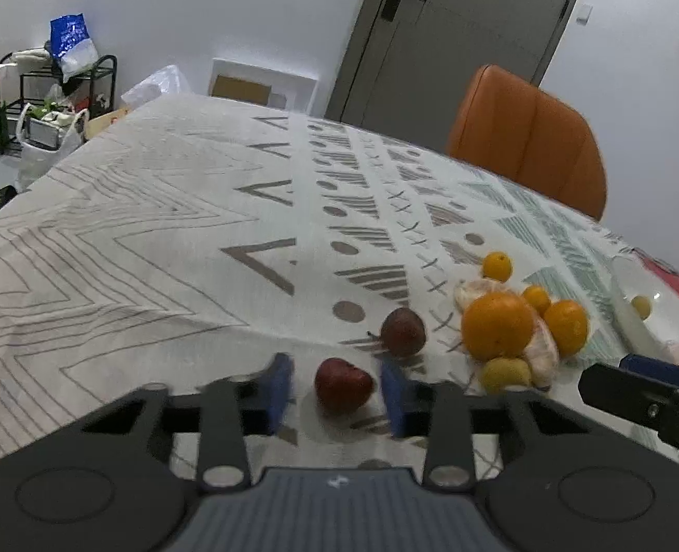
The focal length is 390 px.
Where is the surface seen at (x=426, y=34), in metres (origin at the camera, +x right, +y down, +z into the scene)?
(0.368, -1.017, 1.367)

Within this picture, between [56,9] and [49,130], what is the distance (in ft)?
2.320

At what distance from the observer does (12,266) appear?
0.151 metres

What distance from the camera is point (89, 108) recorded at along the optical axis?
51.01 inches

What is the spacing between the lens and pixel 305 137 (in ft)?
1.284

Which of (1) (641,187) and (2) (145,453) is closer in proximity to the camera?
(2) (145,453)

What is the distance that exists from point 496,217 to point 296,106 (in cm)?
138.8

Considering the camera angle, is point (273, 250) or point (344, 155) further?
point (344, 155)

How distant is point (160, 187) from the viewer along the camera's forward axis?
24.3 cm

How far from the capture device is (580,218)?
0.527 meters

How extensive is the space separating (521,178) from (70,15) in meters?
1.816

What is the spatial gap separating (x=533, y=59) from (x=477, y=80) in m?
1.168

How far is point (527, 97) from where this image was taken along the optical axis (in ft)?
2.329

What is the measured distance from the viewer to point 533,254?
1.117 feet

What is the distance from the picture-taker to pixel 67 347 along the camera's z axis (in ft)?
0.445

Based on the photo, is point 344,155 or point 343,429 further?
point 344,155

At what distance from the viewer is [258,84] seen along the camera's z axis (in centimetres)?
145.0

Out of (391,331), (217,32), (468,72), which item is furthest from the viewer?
(468,72)

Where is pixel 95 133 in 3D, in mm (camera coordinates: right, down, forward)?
(-1017, -592, 1293)

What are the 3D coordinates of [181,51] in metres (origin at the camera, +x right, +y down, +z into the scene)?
(-0.678, -0.962, 1.357)

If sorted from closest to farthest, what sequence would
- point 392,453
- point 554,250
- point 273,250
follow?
1. point 392,453
2. point 273,250
3. point 554,250

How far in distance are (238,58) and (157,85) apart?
0.369 metres

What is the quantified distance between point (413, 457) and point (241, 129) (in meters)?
0.338
